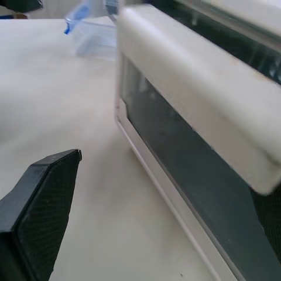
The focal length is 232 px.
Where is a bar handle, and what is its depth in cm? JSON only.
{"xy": [225, 99], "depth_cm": 7.3}
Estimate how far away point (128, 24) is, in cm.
12.0
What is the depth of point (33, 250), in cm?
6.0
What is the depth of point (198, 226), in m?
0.157
